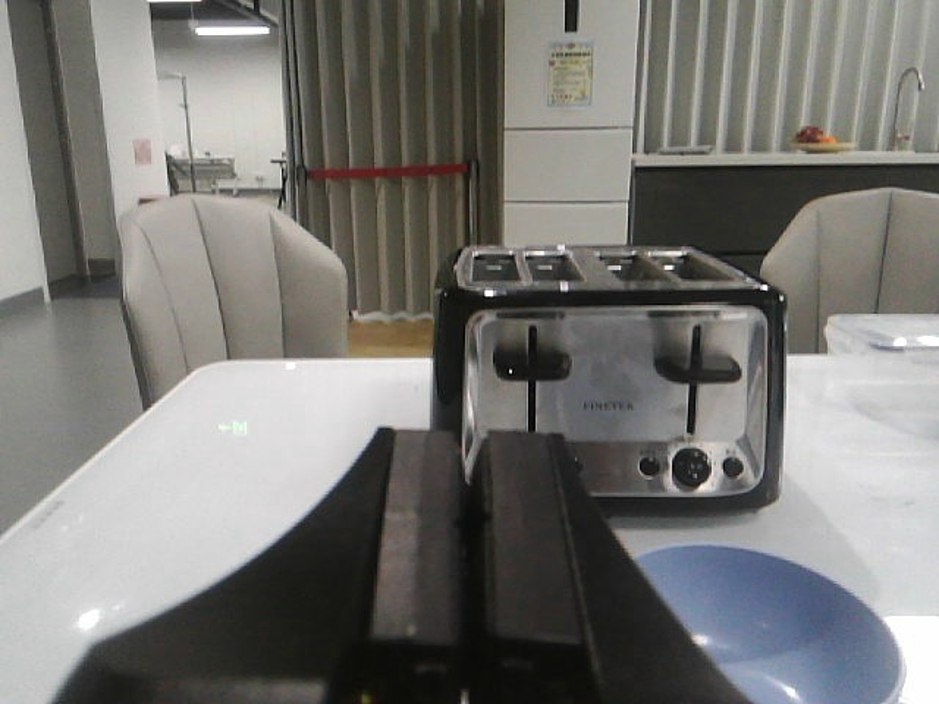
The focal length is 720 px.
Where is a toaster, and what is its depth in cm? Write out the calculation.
Position in the image: (616, 374)
Edge pixels: (434, 367), (786, 380)
Size in pixels = √((786 - 434)² + (380 - 367)²) = 352 px
True size ≈ 25.0 cm
Depth = focal length · true size / size in pixels = 720 · 25.0 / 352 = 51.1 cm
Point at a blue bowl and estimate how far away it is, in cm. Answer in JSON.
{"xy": [771, 624], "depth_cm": 38.9}
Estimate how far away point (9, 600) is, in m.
0.451
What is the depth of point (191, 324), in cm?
148.2
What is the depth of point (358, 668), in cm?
7.0
